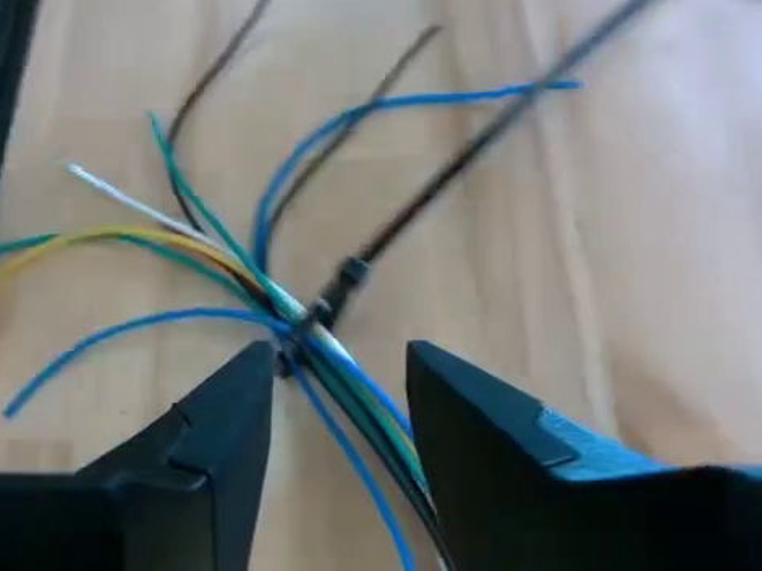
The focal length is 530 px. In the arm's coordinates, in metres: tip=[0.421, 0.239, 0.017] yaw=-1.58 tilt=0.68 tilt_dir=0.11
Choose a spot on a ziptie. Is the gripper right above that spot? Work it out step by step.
Ziptie: at (347, 283)
Going straight down, the gripper lands at: (356, 392)
Offset right in the picture ≈ -0.002 m
Offset up in the picture ≈ 0.034 m
Picture right, in the arm's axes = (cos(yaw), sin(yaw)) = (cos(-1.58), sin(-1.58)) = (-0.009, -1.000)
Picture up, in the arm's axes = (-sin(yaw), cos(yaw)) = (1.000, -0.009)
Move = offset right * picture right + offset up * picture up = -0.002 * (-0.009, -1.000) + 0.034 * (1.000, -0.009) = (0.034, 0.002) m
Target = tip + move = (0.421, 0.239) + (0.034, 0.002) = (0.455, 0.241) m
Length of the move = sqrt(0.034^2 + 0.002^2) = 0.034 m
Lined up (within 0.02 m)? 0.034 >= 0.02, so no
